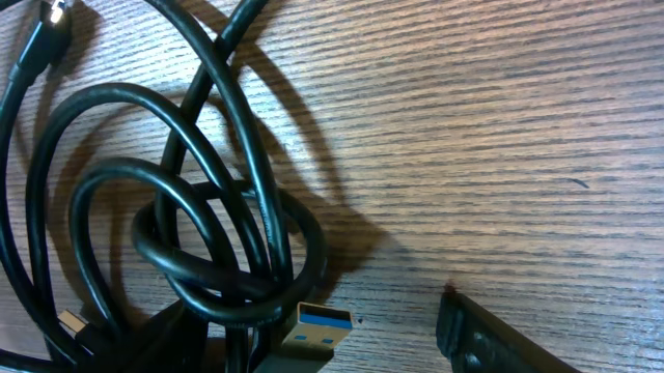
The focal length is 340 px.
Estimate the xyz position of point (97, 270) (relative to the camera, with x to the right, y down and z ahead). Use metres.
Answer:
(-0.092, 0.034, 0.133)

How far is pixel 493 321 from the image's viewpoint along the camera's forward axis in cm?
7.4

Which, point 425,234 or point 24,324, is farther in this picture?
point 24,324

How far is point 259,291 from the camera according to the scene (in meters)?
0.081

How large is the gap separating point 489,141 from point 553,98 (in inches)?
0.67

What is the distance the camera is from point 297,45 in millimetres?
95

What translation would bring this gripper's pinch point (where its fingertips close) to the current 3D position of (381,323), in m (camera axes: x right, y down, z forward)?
(0.017, 0.008, 0.010)

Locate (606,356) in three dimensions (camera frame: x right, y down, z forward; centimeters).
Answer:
(7.3, 4.5, 8.8)

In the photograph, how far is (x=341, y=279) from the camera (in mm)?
106

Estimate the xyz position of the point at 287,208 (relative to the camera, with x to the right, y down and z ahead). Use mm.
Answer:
(-12, 7, 99)

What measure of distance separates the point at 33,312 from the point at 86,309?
1.8cm

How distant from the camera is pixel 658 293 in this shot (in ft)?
0.267

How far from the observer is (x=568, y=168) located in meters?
0.082

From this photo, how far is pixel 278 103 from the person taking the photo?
100 millimetres

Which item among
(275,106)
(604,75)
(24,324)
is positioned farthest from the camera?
(24,324)

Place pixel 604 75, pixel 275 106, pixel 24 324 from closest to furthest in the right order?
pixel 604 75
pixel 275 106
pixel 24 324

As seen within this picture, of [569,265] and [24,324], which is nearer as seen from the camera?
[569,265]

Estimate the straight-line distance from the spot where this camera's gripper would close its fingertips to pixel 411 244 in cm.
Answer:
3.0

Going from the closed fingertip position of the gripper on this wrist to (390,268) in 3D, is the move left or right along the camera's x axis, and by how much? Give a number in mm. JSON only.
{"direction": "right", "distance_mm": 19}

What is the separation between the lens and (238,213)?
91mm

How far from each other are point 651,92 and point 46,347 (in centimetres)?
24.4

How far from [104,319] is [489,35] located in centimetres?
16.8

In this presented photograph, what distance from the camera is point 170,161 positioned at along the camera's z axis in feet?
0.322

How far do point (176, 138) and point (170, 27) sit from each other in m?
0.039

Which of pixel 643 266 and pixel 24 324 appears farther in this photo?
pixel 24 324

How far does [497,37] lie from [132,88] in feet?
0.327

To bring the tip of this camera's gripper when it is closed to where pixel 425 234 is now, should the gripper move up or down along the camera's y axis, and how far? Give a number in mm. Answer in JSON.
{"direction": "up", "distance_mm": 21}
